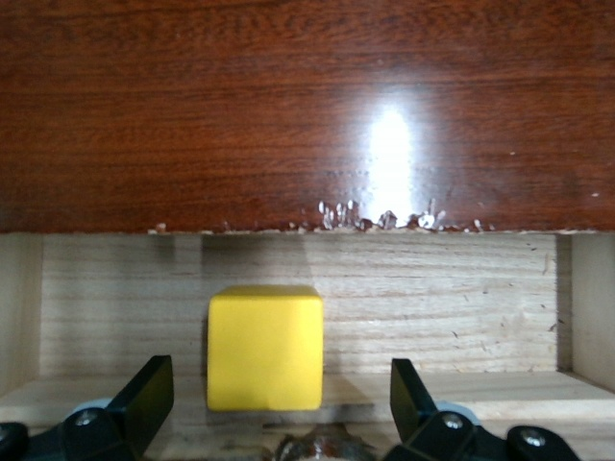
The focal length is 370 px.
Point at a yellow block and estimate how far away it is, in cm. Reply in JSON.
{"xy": [264, 349], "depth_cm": 16.1}
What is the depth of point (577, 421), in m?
0.173
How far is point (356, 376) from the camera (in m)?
0.202
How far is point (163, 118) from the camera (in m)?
0.124
